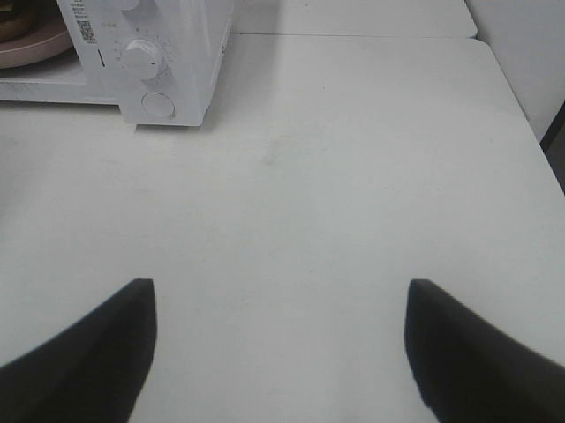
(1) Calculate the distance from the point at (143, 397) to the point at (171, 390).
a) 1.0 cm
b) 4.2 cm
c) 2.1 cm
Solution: c) 2.1 cm
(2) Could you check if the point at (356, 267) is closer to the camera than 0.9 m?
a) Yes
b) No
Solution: a) Yes
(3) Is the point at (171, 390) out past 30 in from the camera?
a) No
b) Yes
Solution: a) No
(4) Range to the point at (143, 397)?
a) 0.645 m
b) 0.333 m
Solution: b) 0.333 m
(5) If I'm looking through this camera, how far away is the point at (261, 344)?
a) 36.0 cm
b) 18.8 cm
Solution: a) 36.0 cm
